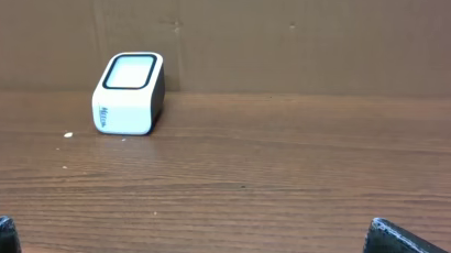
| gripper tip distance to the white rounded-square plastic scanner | 44 centimeters |
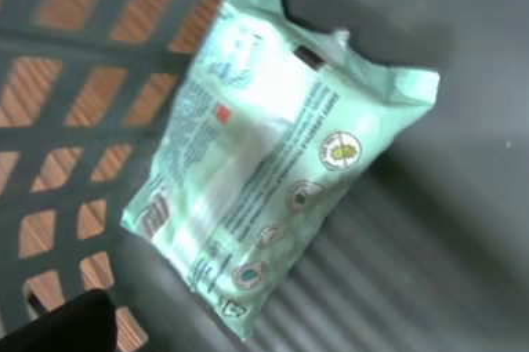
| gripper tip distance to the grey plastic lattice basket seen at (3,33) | 10 centimeters |
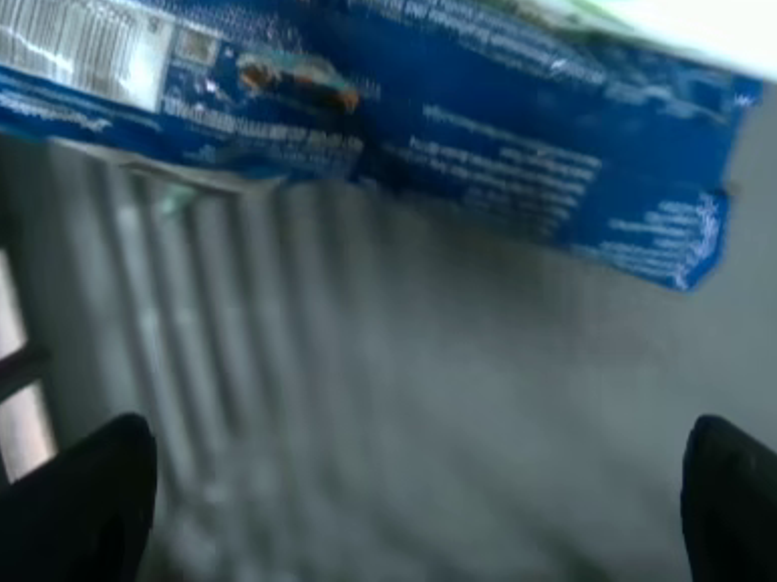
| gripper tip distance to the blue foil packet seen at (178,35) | 8 centimeters |
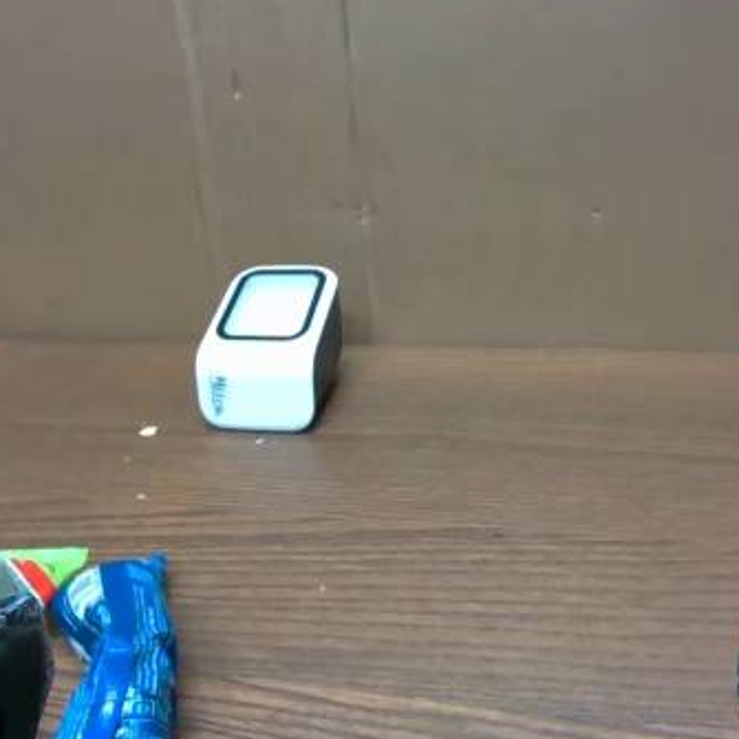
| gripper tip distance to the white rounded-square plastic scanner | 44 centimeters |
